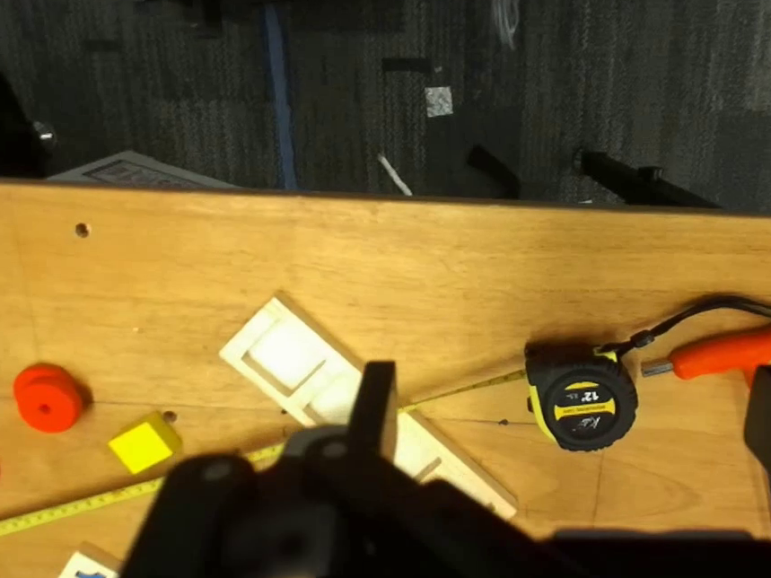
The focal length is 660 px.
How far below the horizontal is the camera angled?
70 degrees
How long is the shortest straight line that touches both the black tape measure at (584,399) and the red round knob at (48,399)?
28.1 centimeters
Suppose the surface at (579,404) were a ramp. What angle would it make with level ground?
11 degrees
